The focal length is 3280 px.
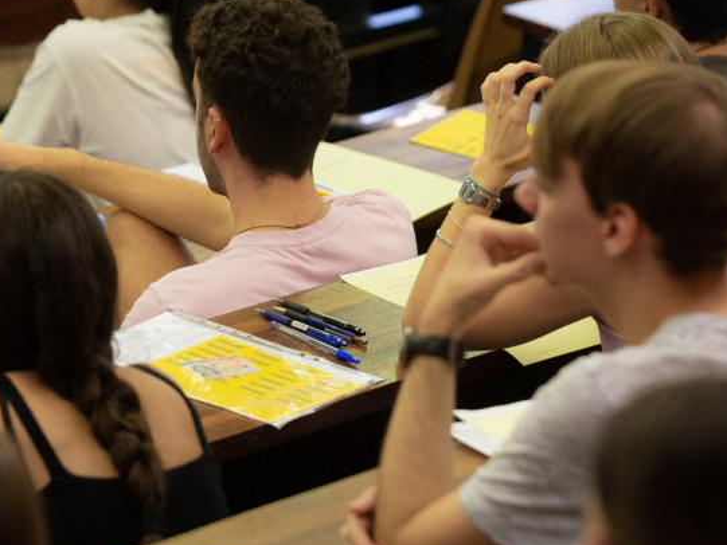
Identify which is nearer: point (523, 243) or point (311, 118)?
point (523, 243)

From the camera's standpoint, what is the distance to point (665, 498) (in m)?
2.15

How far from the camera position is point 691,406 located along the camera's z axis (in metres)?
2.20

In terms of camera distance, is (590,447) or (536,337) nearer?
(590,447)

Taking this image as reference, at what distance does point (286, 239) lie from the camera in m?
4.88

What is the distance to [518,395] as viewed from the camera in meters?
5.22

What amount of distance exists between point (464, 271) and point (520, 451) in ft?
1.41

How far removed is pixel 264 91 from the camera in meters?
4.79

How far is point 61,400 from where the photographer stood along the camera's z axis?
3.50m

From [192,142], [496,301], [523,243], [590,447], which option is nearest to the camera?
[590,447]

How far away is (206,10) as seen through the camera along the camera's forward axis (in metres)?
5.04

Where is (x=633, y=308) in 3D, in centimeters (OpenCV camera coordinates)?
(26, 3, 312)

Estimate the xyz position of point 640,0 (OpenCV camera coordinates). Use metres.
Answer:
(0.49, -0.48, 5.85)

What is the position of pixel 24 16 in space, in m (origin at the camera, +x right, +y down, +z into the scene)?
(-0.89, -0.67, 8.56)

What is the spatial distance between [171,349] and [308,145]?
2.04 feet

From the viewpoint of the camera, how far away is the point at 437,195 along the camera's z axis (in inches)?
227

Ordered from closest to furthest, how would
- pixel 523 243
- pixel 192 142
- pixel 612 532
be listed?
pixel 612 532
pixel 523 243
pixel 192 142

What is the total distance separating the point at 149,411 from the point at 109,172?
6.08ft

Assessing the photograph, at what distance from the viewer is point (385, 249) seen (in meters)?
5.05

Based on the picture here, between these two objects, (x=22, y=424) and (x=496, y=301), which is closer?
(x=22, y=424)

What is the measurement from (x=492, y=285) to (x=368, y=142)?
3.25 metres

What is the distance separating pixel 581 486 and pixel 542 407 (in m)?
0.08

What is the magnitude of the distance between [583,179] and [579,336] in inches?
69.4
